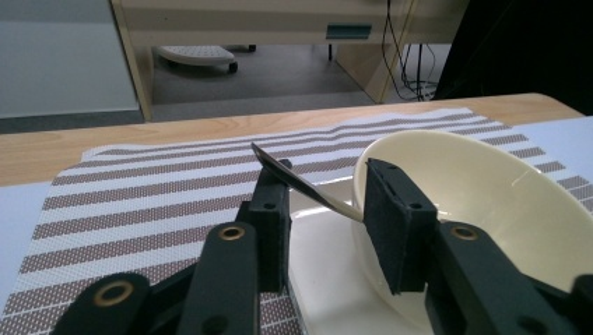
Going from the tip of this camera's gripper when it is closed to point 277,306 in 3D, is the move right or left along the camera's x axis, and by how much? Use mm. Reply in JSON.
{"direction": "left", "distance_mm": 21}

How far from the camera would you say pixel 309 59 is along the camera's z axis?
6.290 ft

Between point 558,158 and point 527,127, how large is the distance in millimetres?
56

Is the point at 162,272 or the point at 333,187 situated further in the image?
the point at 333,187

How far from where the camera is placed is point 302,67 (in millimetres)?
1811

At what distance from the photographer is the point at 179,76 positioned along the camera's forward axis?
5.183 feet

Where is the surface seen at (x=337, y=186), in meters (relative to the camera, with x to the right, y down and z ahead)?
(0.030, 0.014, 0.228)

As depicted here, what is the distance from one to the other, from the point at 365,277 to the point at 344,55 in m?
1.808

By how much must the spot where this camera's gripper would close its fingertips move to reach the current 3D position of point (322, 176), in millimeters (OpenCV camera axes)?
(11, 0, 137)

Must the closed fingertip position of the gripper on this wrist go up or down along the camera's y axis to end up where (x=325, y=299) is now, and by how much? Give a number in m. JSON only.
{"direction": "down", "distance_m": 0.068}

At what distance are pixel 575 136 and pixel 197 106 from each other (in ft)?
4.322

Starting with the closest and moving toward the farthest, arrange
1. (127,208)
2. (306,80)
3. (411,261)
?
(411,261), (127,208), (306,80)

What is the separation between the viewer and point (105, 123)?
1.164 meters

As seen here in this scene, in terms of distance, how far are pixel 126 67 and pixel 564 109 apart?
124.9 cm

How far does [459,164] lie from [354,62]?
1.670 meters

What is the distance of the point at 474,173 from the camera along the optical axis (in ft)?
0.633

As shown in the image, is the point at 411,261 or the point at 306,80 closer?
the point at 411,261

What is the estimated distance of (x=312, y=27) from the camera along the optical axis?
4.085 ft

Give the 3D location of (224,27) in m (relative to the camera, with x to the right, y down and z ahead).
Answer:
(-0.278, -0.535, 1.150)

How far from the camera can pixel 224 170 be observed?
0.799ft

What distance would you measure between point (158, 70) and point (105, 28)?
610 millimetres

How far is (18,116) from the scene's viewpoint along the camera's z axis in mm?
1100

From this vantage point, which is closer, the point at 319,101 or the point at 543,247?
the point at 543,247

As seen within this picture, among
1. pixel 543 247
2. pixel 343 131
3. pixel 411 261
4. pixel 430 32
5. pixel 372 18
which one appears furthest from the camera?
pixel 430 32

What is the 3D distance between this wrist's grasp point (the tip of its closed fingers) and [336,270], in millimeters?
94

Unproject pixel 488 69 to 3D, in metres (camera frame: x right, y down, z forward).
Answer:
(0.764, -0.394, 1.203)

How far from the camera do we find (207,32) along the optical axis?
114.6 centimetres
